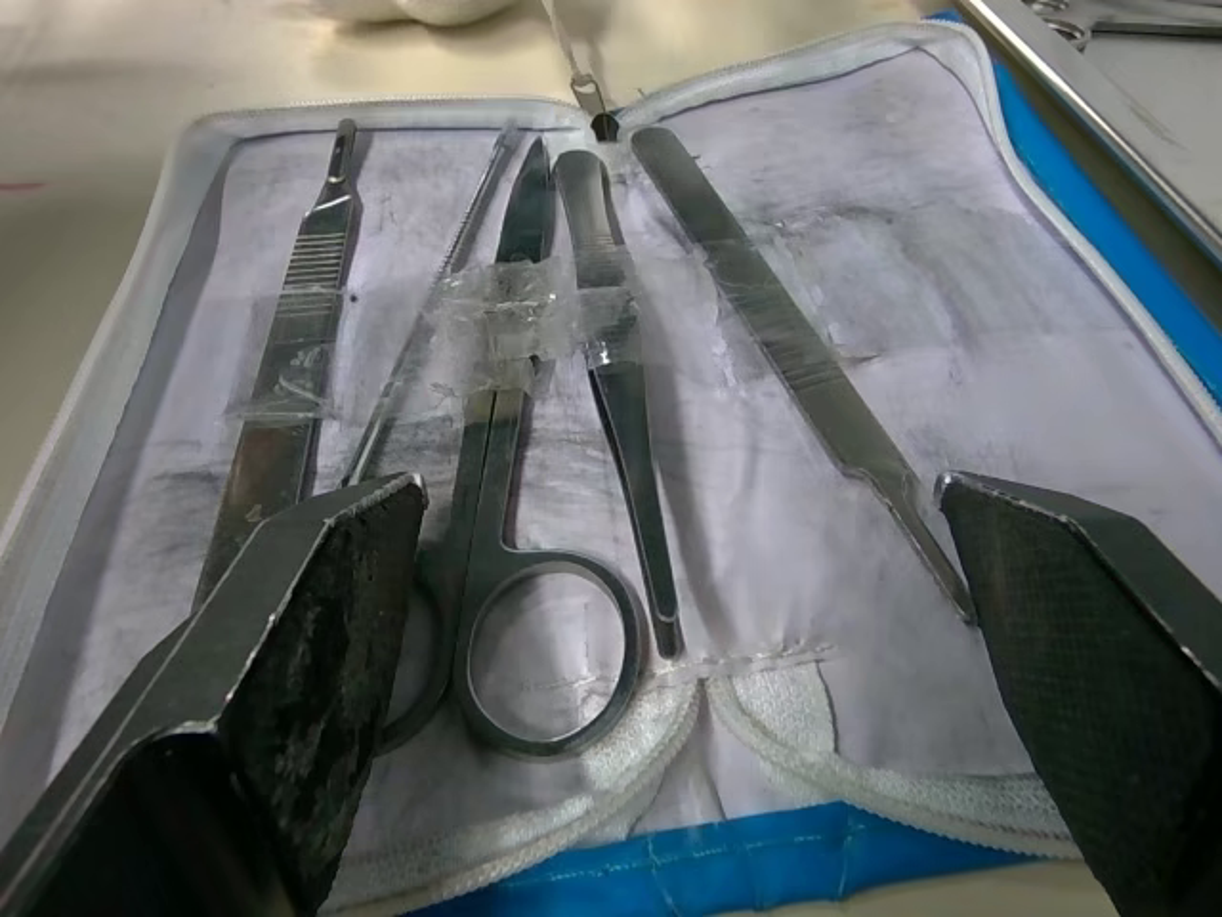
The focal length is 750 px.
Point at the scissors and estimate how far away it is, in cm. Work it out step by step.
Pixel: (482, 568)
Edges: (441, 552), (632, 599)
Size in the image = √((632 - 441)² + (599 - 552)²) = 197 px
Physical size ≈ 2.6 cm
Distance from the camera = focal length × physical size / size in the image = 750 × 2.6 / 197 = 9.9 cm
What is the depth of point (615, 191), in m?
0.14
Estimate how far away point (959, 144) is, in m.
0.14
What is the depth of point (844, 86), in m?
0.16
